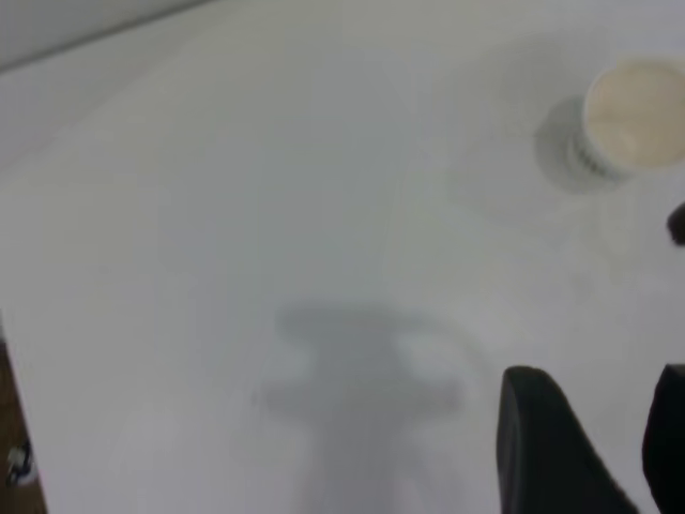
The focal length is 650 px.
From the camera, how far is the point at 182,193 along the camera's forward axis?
0.631 meters

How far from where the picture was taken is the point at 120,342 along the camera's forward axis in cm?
61.6

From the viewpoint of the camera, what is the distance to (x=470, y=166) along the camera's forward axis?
61.0 centimetres

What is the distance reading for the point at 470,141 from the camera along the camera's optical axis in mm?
613

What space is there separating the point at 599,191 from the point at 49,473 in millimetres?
563

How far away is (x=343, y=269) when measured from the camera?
607mm

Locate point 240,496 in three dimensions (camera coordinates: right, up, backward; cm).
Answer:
(-9.7, -20.6, -58.7)

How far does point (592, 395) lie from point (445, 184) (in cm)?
22.6

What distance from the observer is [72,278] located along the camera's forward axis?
2.065 ft

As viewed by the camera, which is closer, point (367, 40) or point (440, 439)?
point (440, 439)

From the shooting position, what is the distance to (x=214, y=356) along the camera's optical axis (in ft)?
1.990

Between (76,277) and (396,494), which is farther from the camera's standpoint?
(76,277)

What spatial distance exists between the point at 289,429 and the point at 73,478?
0.666 feet

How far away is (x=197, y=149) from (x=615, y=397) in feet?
1.458

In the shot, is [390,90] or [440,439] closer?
[440,439]

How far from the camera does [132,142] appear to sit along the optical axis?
0.643m

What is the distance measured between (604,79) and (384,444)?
1.231 ft

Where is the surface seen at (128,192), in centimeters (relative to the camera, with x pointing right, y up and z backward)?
(-21.3, 7.0, -63.6)

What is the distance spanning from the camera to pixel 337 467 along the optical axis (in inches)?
22.95

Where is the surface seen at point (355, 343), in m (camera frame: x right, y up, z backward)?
(0.005, -0.072, -0.597)

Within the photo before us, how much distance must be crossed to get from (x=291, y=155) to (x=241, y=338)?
0.590ft
